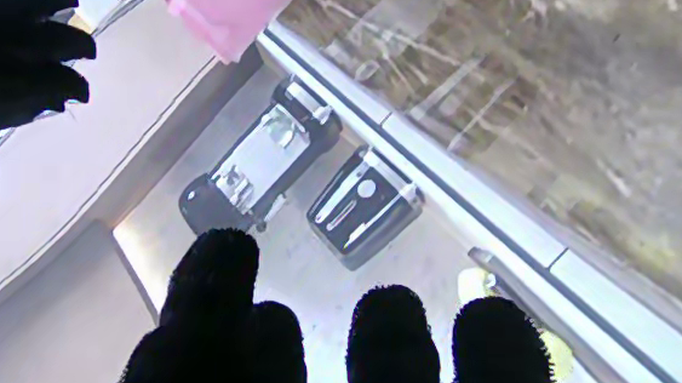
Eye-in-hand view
**Question:** Give me the range from the camera to the spot at pixel (x=114, y=69). Roughly is fine.
**Answer:** around 95 cm

**Question:** what is distance of the spot at pixel (x=528, y=109) to the camera
Roughly is fine.
**Answer:** around 35 cm

**Question:** Checking: how far is the spot at pixel (x=6, y=359) from my camera right now? Roughly is fine.
**Answer:** around 79 cm

**Question:** Depth of the spot at pixel (x=91, y=132) from the viewer? Roughly is fine.
**Answer:** around 91 cm

**Question:** What is the depth value of the spot at pixel (x=557, y=199)? Roughly is fine.
**Answer:** around 44 cm

**Question:** As seen in the photo, which lies farther from the camera: the spot at pixel (x=338, y=348) or the spot at pixel (x=135, y=177)?
**Answer:** the spot at pixel (x=135, y=177)

**Question:** Can you estimate how far the spot at pixel (x=135, y=177) is from the spot at pixel (x=91, y=132)? Roughly is fine.
**Answer:** around 11 cm

